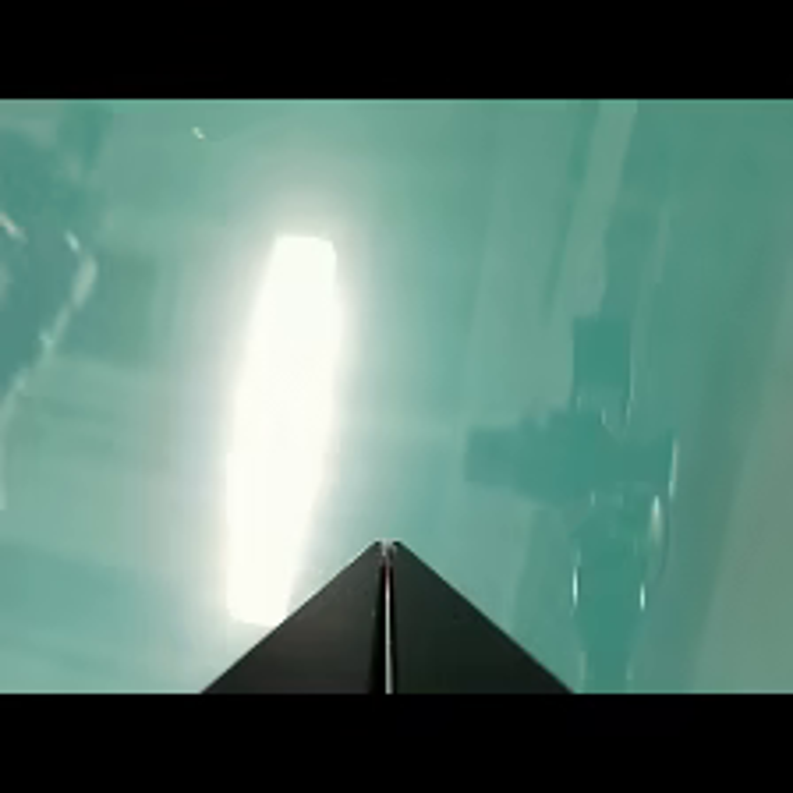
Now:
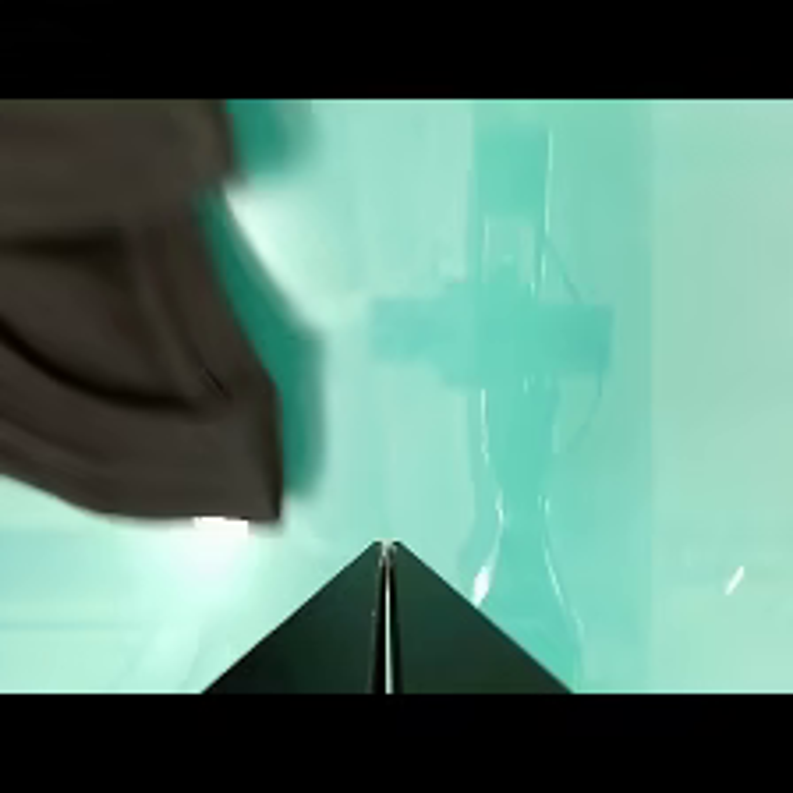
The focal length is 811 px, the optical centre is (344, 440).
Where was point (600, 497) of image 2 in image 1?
out of view
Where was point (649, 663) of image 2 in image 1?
out of view
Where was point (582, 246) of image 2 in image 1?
out of view
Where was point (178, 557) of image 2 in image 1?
hidden
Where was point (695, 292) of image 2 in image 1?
out of view
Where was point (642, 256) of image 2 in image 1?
out of view
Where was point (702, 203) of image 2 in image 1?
out of view
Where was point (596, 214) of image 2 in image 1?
out of view
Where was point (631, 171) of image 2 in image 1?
out of view
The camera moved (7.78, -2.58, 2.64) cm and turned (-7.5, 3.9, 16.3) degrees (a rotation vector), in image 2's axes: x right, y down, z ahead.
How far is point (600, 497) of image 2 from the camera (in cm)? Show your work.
Match in image 1: out of view, so can't triangulate
Depth by eye ≈ 28.1 cm
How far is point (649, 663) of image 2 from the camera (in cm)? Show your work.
Match in image 1: out of view, so can't triangulate
Depth by eye ≈ 29.7 cm
